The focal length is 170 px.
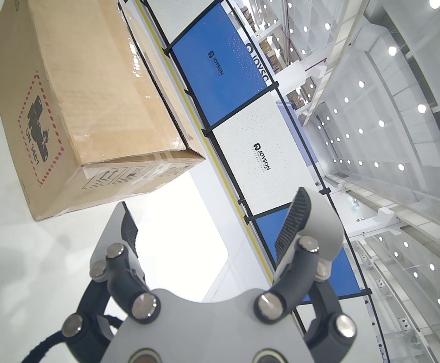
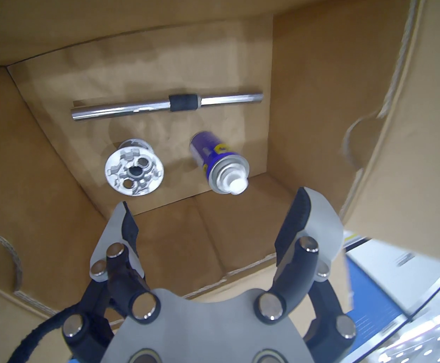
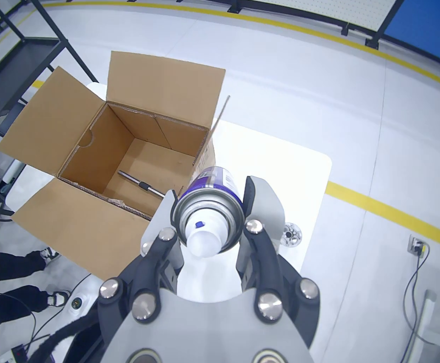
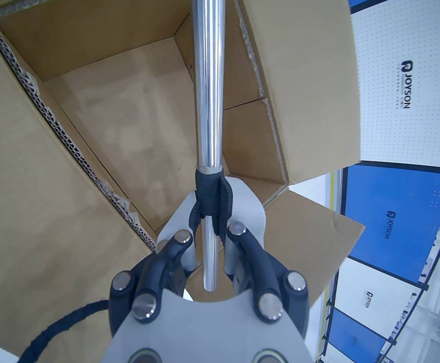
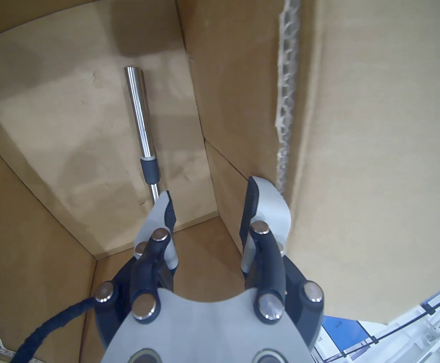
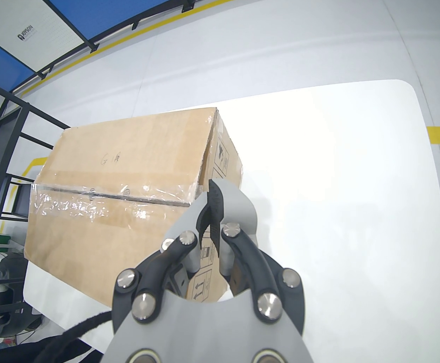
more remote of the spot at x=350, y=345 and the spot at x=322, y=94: spot at x=322, y=94
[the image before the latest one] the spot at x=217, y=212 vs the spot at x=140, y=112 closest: spot at x=140, y=112
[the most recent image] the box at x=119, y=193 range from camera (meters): 0.19
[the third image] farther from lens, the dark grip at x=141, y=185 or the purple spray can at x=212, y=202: dark grip
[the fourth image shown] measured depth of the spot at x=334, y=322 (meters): 3.10
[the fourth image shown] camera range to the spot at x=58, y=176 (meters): 0.12
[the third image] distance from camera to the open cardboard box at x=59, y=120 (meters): 0.37
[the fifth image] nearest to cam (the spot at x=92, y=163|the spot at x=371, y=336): spot at x=92, y=163
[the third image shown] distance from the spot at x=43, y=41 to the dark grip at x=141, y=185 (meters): 0.92
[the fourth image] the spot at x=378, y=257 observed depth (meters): 2.09
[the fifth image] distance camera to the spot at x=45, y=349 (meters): 0.14
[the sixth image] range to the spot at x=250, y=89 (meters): 1.17
